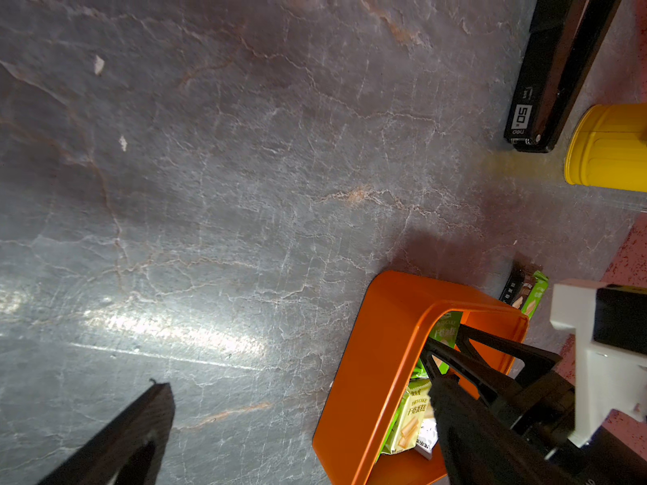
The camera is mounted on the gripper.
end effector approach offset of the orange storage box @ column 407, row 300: 0.102 m
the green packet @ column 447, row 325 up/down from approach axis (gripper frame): 0.103 m down
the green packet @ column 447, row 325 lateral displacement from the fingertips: 0.142 m right
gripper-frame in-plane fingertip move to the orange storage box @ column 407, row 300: 0.078 m right; 0.042 m down
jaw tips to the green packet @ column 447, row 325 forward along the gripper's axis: 0.142 m
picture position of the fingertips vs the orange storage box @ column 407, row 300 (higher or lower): lower
